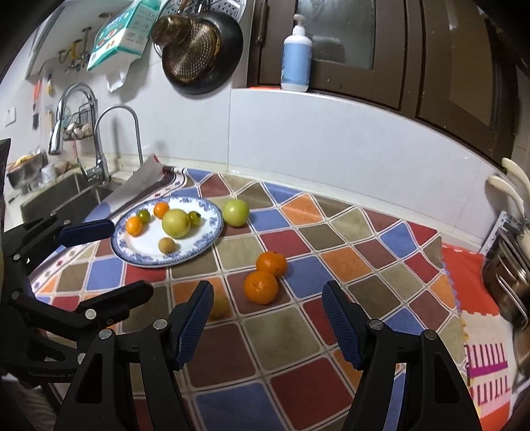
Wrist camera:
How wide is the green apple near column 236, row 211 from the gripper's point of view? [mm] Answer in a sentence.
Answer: The green apple near column 236, row 211 has a width of 48 millimeters.
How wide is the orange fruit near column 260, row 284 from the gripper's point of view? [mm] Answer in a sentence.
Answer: The orange fruit near column 260, row 284 has a width of 41 millimeters.
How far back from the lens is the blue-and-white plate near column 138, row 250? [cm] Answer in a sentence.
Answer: The blue-and-white plate near column 138, row 250 appears at a camera distance of 28.5 centimeters.
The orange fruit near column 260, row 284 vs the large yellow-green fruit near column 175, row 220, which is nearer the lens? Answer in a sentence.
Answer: Of the orange fruit near column 260, row 284 and the large yellow-green fruit near column 175, row 220, the lower depth value goes to the orange fruit.
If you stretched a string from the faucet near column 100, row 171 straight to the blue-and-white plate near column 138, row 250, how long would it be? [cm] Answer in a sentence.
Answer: In the real scene, the faucet near column 100, row 171 and the blue-and-white plate near column 138, row 250 are separated by 50.0 centimeters, point to point.
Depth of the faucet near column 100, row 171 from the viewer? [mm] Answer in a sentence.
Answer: The range from the camera to the faucet near column 100, row 171 is 515 millimeters.
